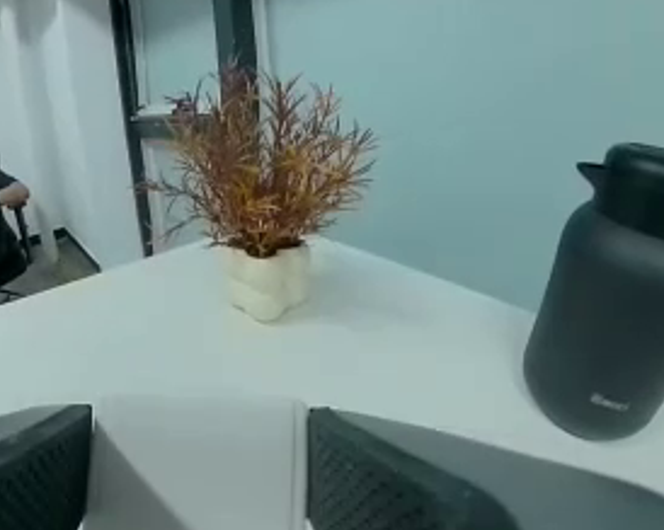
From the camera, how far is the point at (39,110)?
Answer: About 68.4 in from the camera.
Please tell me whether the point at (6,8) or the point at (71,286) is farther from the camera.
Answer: Looks like the point at (6,8).
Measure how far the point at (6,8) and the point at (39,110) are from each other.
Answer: It's about 28.0 in.
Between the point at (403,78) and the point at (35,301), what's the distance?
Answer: The distance is about 34.3 in.
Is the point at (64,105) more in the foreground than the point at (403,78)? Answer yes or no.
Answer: no
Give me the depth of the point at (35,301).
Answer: The camera is 15.6 in from the point at (35,301).
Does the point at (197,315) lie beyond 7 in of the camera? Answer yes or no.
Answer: yes
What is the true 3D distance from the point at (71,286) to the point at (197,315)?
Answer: That's roughly 8.6 in.
